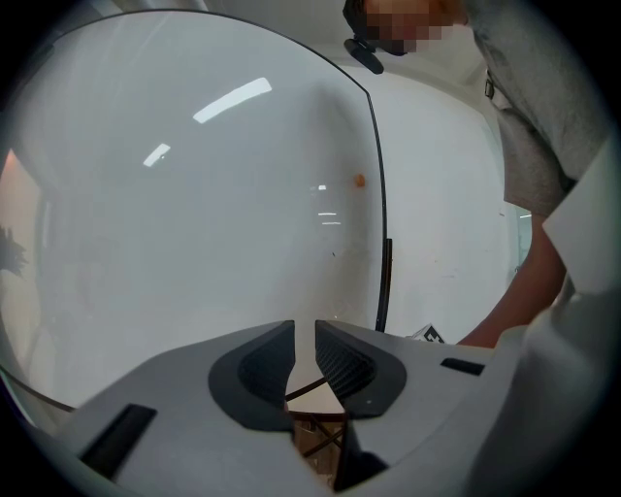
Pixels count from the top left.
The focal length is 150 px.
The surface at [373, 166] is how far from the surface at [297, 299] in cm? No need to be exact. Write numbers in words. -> Thirty-eight centimetres
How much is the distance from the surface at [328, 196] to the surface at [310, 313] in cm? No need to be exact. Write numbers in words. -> Twenty-one centimetres
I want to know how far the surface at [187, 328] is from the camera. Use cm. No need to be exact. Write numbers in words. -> Thirteen centimetres
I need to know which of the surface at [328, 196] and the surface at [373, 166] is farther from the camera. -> The surface at [373, 166]
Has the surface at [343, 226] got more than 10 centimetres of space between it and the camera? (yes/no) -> Yes
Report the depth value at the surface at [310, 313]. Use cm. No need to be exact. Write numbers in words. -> Twenty-three centimetres
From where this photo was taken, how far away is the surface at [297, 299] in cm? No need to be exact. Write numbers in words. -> Twenty-two centimetres
